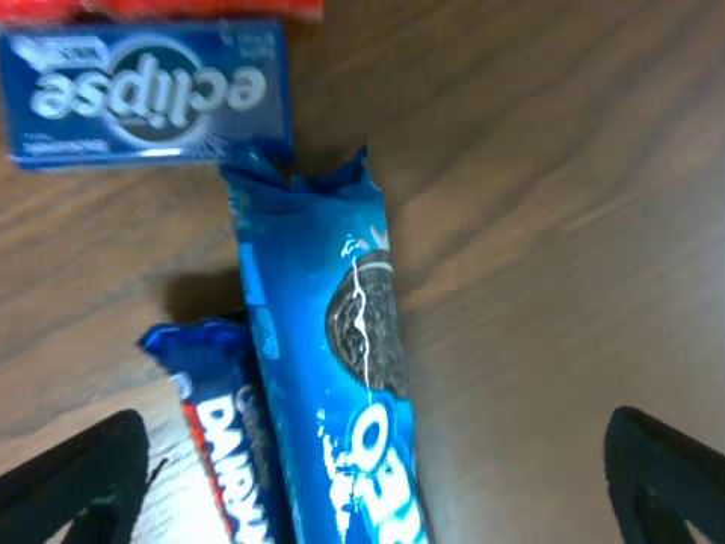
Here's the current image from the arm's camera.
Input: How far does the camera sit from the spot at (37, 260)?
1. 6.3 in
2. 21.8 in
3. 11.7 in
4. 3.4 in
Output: 1. 6.3 in
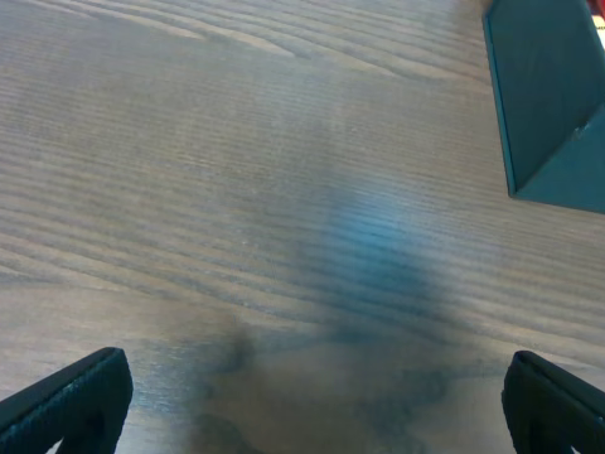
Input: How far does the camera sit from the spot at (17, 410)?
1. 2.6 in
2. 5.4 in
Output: 1. 2.6 in
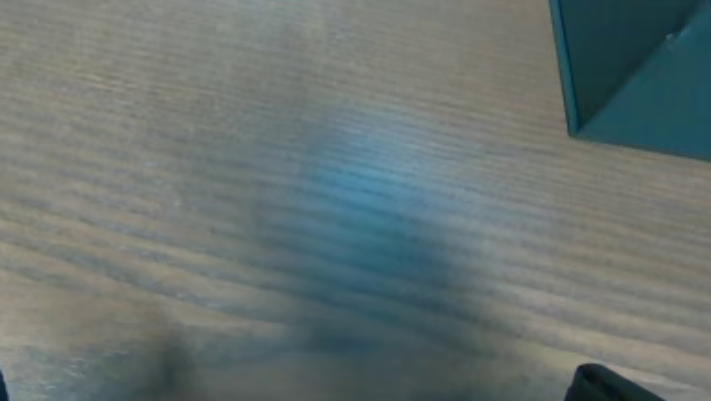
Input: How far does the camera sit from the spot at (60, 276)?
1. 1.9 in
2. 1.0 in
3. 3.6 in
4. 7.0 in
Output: 4. 7.0 in
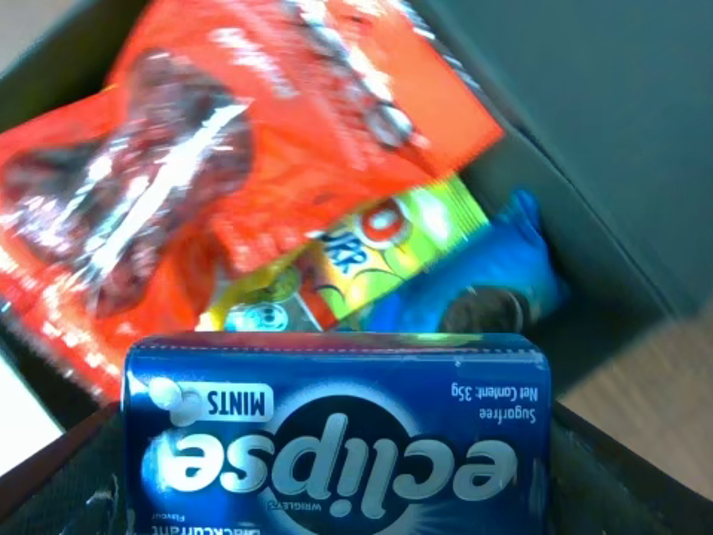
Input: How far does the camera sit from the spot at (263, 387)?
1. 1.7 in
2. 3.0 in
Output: 2. 3.0 in
